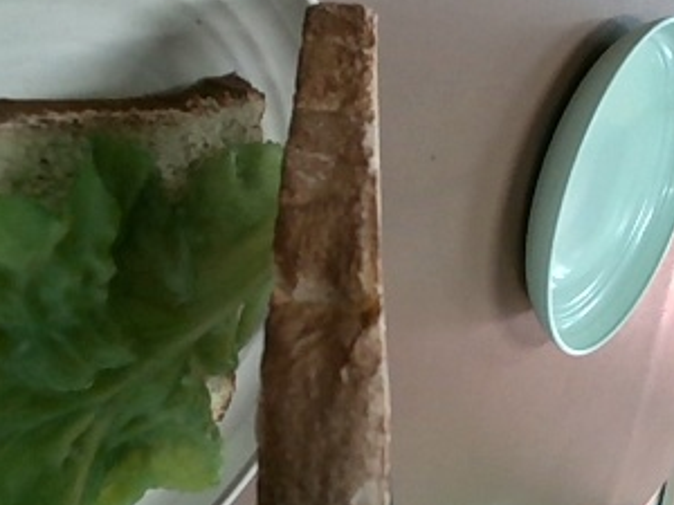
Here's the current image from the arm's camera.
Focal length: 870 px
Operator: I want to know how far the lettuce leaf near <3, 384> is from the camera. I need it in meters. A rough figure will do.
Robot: About 0.19 m.
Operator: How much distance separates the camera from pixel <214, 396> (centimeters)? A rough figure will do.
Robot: About 26 cm.
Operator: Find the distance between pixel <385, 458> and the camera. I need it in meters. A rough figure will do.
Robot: About 0.12 m.
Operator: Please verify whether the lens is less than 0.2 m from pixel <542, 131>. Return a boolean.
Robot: False
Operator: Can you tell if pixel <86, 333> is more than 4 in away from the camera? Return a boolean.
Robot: True
